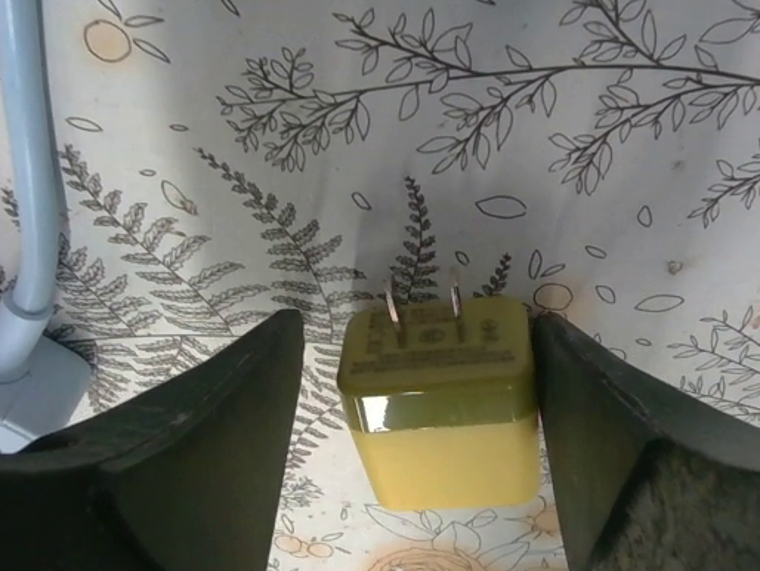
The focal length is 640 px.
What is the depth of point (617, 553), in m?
0.085
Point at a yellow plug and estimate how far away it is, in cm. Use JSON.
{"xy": [438, 367], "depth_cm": 13.0}
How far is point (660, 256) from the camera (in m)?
0.140
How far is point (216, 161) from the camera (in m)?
0.132
